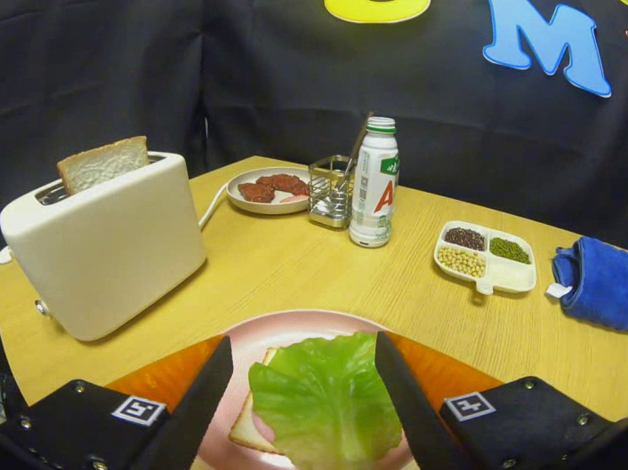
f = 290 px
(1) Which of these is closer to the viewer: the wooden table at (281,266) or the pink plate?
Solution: the pink plate
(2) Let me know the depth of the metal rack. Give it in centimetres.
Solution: 45.0 cm
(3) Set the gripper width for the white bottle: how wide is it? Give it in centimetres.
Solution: 5.7 cm
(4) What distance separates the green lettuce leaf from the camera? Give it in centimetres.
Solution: 15.3 cm
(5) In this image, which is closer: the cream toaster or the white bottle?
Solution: the cream toaster
